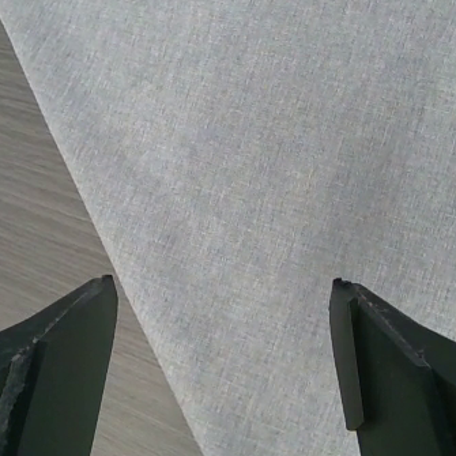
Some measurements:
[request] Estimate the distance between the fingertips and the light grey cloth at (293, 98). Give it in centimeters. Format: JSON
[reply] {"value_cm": 19.0}
